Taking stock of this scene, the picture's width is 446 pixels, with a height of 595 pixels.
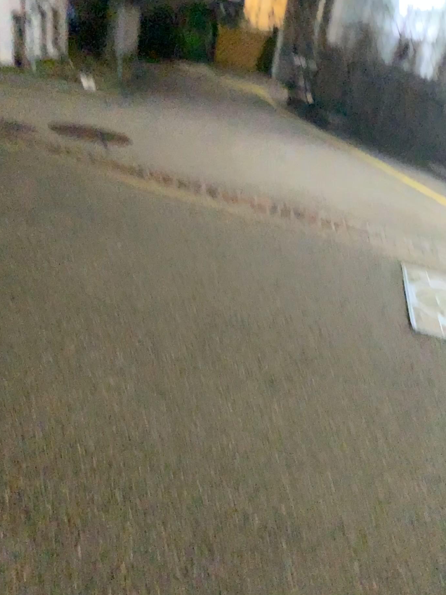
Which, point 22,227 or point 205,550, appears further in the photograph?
point 22,227

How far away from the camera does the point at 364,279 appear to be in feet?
13.6

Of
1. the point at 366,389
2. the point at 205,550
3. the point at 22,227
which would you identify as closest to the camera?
the point at 205,550

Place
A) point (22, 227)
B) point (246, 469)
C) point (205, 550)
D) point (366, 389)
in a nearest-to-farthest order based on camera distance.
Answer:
point (205, 550) → point (246, 469) → point (366, 389) → point (22, 227)

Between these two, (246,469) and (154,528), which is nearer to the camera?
(154,528)

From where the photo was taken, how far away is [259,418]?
2.42 meters

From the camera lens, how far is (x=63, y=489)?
187 cm

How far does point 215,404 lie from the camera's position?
246 centimetres

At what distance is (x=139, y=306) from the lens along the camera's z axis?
3112 mm

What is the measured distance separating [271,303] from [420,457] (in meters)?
1.42

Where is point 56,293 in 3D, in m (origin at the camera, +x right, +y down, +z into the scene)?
(-0.98, -0.02, 3.05)

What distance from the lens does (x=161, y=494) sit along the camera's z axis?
1.93 meters

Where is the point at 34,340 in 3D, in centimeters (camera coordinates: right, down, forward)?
(-95, 22, 262)

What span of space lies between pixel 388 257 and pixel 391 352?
1.72 meters

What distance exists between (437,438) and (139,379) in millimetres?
1481

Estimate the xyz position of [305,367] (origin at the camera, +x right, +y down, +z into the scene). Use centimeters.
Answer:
(46, 39, 288)

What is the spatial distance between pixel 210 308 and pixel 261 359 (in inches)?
22.2

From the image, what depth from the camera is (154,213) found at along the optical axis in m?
4.60

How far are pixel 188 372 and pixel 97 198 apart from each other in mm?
2559

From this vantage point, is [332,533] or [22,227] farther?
[22,227]

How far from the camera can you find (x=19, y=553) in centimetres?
164

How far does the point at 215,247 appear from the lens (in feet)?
13.7

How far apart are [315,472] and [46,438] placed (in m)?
1.11
